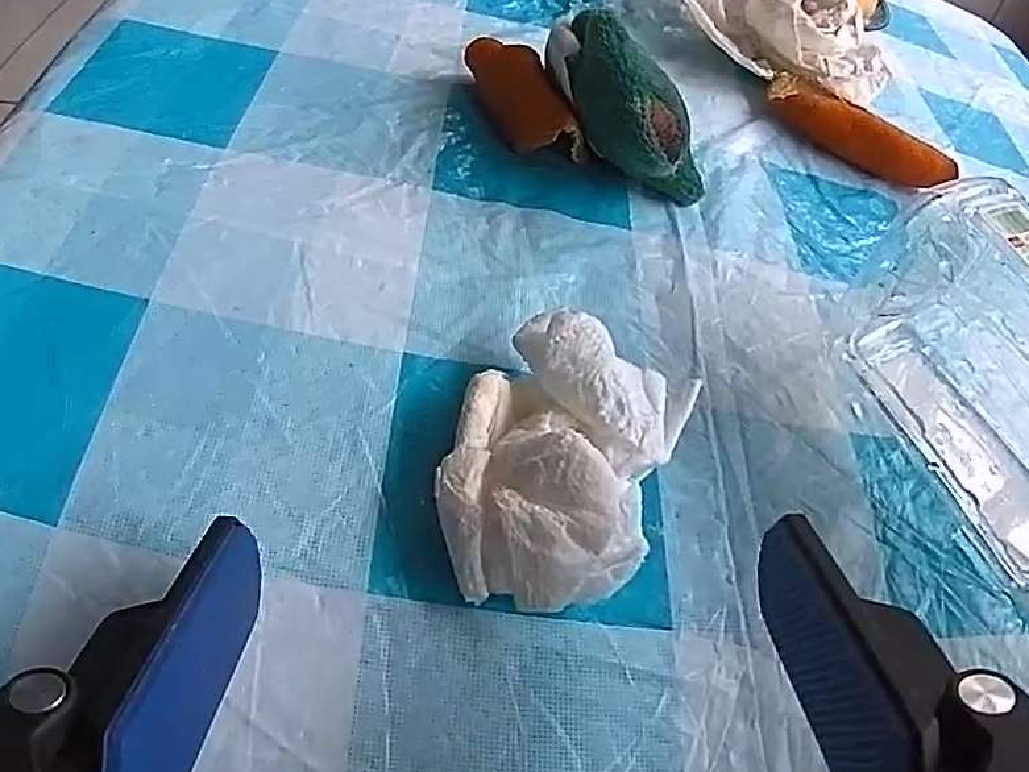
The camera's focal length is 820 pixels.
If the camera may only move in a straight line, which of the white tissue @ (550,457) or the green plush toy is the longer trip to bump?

the green plush toy

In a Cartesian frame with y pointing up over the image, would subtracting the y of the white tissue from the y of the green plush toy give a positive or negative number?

positive

